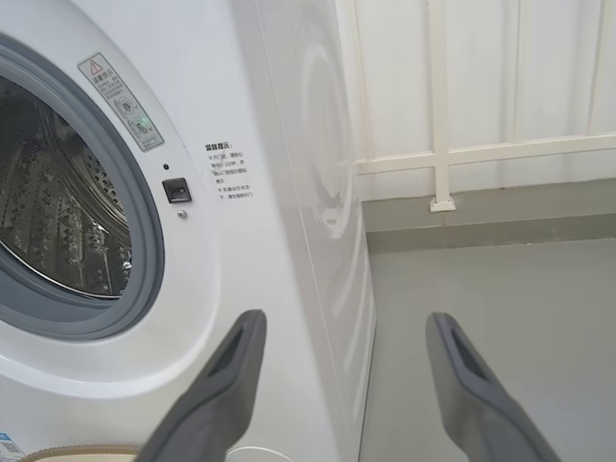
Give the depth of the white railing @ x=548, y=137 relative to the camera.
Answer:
105.1 centimeters
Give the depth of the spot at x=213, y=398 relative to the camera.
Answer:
7.6 centimeters
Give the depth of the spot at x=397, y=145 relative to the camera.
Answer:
112.8 centimeters
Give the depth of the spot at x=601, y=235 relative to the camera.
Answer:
96.6 centimeters
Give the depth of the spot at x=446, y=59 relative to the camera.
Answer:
102.3 centimeters
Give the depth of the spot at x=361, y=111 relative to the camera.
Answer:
110.3 centimeters
